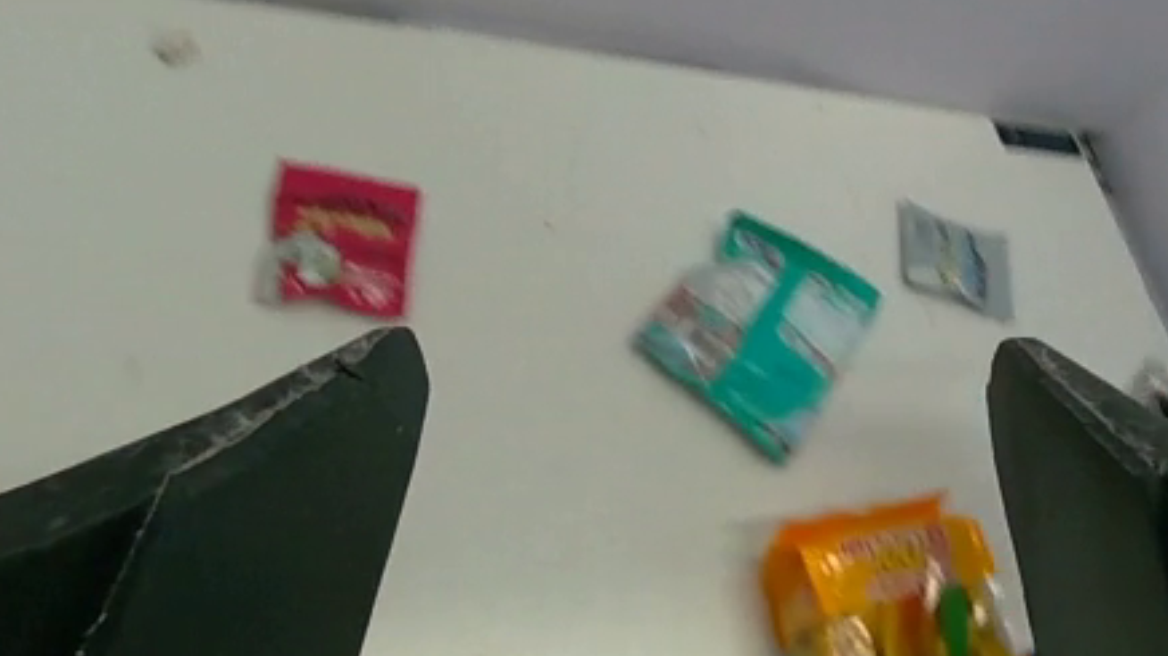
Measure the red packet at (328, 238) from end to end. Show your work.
Actual span ≈ 8.3 cm
Edges: (271, 230), (412, 252)
Span in the image = √((412 − 271)² + (252 − 230)²) = 143 px
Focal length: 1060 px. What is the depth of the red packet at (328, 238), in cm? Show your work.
Distance = focal length × actual span ÷ span in the image = 1060 × 8.3 ÷ 143 = 61.5 cm
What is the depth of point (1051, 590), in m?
0.120
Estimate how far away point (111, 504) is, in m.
0.085
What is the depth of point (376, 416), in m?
0.135
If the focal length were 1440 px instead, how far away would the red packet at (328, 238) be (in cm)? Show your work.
Distance = focal length × actual span ÷ span in the image = 1440 × 8.3 ÷ 143 = 83.6 cm
